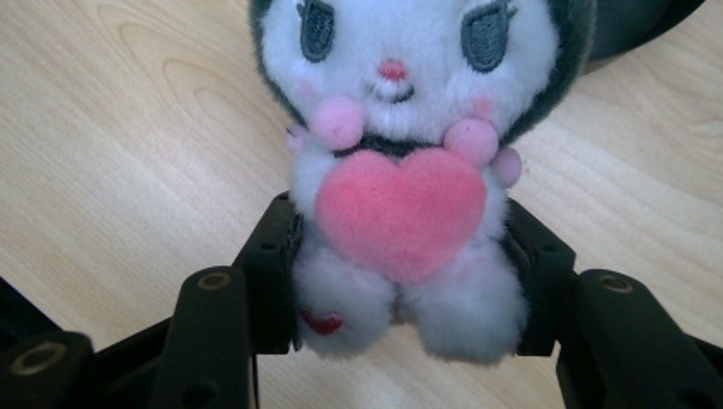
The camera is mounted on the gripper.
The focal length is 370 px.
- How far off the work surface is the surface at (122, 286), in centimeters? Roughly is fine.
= 0
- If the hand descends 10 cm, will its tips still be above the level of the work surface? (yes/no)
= no
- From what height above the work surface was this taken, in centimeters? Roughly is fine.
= 18
